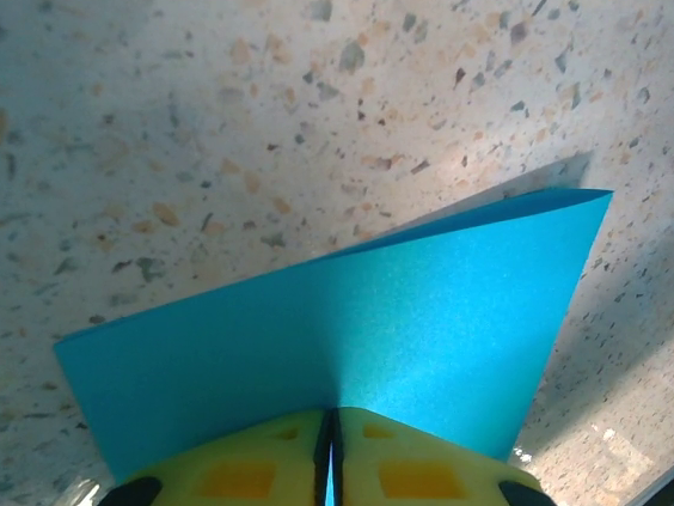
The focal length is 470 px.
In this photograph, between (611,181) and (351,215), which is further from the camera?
(611,181)

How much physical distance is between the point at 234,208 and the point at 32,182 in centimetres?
2.3

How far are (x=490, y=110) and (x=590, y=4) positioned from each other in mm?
23

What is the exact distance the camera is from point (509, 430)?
0.438ft

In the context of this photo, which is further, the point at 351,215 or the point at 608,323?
the point at 608,323

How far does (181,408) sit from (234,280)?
22 mm

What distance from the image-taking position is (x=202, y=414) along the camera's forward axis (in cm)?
7.2

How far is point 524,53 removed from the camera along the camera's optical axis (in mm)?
73

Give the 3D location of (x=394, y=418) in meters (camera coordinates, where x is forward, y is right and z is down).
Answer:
(0.100, 0.012, 0.036)

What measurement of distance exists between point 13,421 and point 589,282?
0.13 meters

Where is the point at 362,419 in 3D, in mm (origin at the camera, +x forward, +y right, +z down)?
(81, 4, 29)

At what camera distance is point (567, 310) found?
124 millimetres

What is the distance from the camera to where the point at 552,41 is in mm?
75

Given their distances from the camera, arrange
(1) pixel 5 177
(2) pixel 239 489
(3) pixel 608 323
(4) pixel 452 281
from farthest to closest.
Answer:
(3) pixel 608 323, (4) pixel 452 281, (2) pixel 239 489, (1) pixel 5 177

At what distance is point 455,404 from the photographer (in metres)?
0.11

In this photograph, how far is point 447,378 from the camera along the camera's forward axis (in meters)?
0.10

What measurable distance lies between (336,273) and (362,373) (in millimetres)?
25

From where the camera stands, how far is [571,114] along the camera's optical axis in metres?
0.09

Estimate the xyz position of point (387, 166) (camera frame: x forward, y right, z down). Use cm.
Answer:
(7.0, 0.8, -1.3)

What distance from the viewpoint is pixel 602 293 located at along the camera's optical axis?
0.13m

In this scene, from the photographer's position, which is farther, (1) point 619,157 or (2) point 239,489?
(1) point 619,157

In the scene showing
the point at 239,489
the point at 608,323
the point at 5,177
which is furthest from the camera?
the point at 608,323
